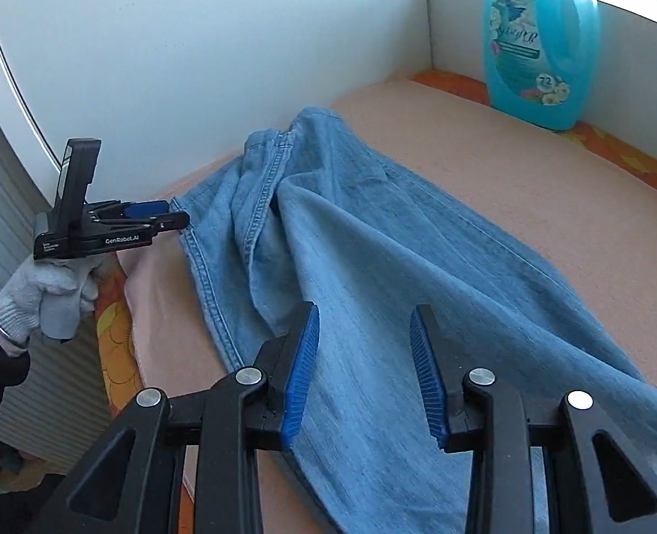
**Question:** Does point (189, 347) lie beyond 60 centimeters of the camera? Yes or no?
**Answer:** no

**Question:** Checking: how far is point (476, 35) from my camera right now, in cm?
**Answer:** 40.8 centimeters

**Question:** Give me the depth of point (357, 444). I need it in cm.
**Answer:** 18.5 centimeters

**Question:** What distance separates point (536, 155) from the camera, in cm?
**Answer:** 31.1 centimeters

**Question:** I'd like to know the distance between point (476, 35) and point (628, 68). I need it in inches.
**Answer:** 10.2 inches

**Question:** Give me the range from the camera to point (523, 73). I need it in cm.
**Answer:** 32.3 centimeters

